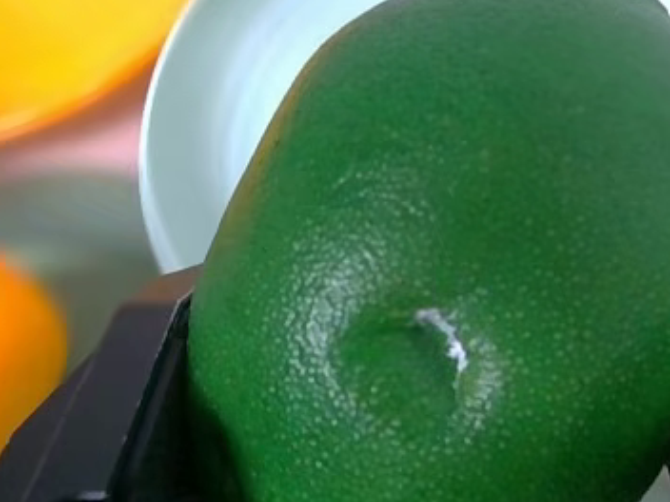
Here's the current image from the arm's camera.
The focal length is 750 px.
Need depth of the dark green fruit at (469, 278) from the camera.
0.063 metres.
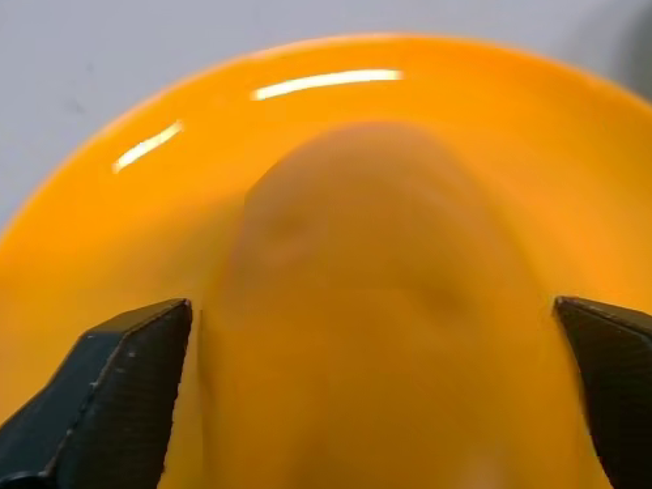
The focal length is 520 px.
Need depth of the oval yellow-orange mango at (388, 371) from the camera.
0.071 metres.
